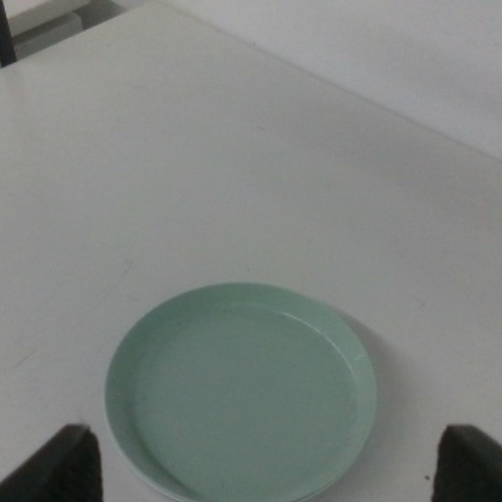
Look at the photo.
fingertips to the green bowl at pixel (242, 381): 389 mm
